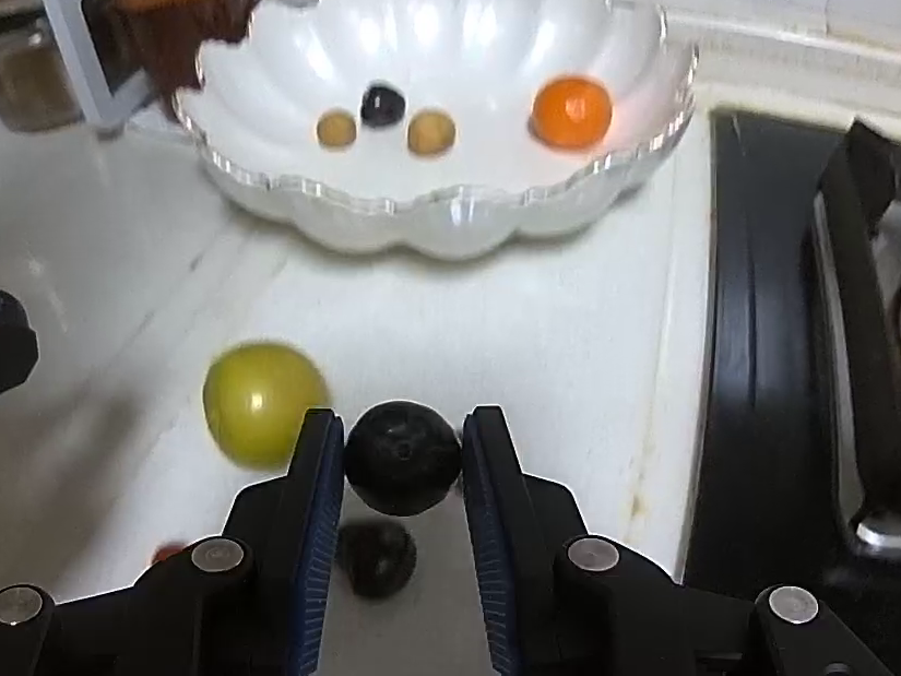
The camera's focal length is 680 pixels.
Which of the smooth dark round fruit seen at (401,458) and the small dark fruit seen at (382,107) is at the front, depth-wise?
smooth dark round fruit
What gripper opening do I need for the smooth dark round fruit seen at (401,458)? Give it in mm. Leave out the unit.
22
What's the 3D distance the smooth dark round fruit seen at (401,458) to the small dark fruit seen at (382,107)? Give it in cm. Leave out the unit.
30.3
